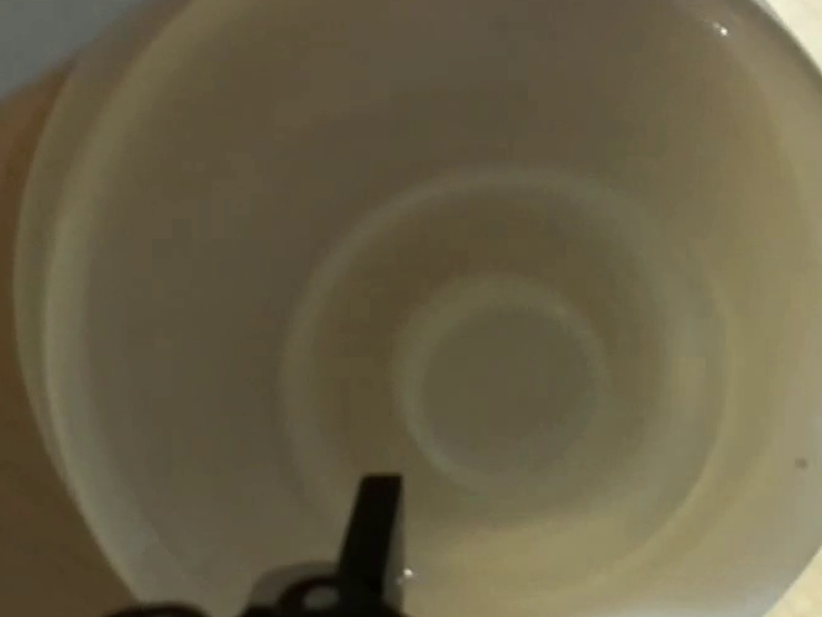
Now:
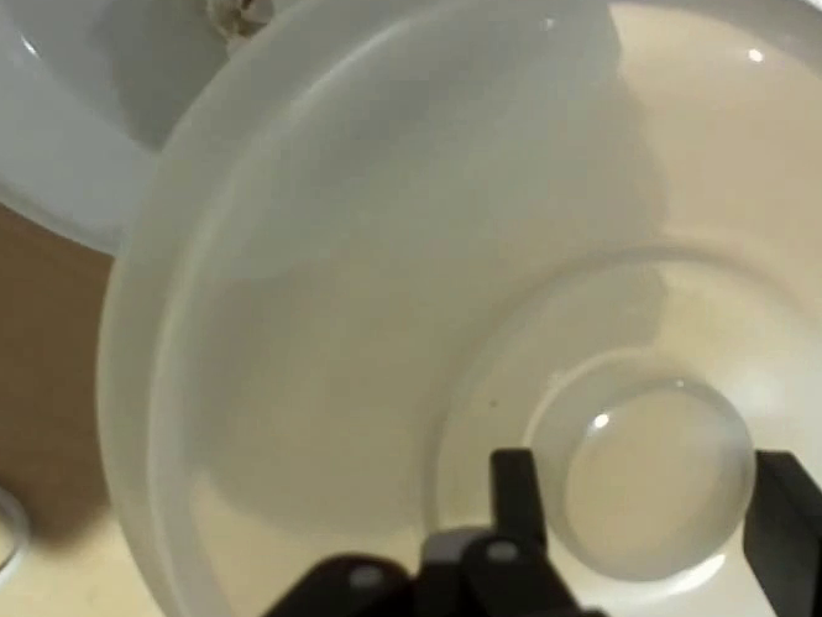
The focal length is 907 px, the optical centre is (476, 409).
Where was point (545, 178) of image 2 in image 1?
out of view
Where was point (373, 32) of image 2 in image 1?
out of view
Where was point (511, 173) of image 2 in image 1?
out of view
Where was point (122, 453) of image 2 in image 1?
out of view
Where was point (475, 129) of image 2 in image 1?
out of view
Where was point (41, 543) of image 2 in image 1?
out of view
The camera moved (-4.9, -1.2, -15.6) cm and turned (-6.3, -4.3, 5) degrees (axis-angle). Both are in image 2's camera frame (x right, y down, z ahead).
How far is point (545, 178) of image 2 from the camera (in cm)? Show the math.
Same point in image 1: out of view, so can't triangulate
Depth by eye ≈ 16.8 cm
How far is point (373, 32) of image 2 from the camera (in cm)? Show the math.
Same point in image 1: out of view, so can't triangulate
Depth by eye ≈ 15.9 cm
